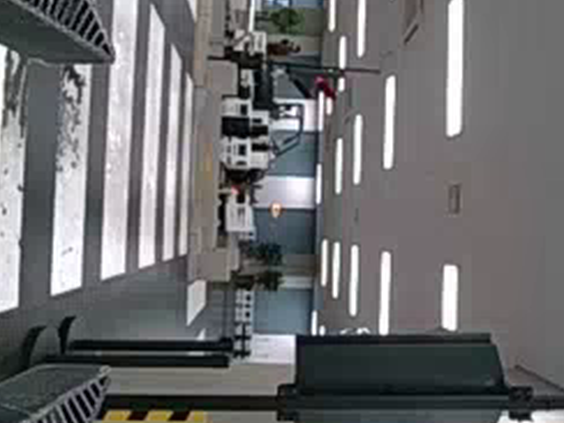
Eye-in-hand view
whether the surface at <562, 315> is farther from the viewer than the surface at <246, 343>
(Y/N)
N
Please determine whether the surface at <303, 236> is closer to the camera than the surface at <146, 165>. (Y/N)
N
Give me the range from the camera to the surface at <197, 308>.
roughly 23.0 feet
Can you tell how far the surface at <350, 211> is from the camera?
roughly 29.9 feet
What's the depth of the surface at <193, 391> in this frame?
roughly 7.8 feet
Not the pixel distance, the real one: how far is the surface at <193, 391> from the surface at <562, 315>?
roughly 6.6 feet
What is the Euclidean distance between the surface at <303, 236> and the surface at <350, 211>?
roughly 6.1 feet
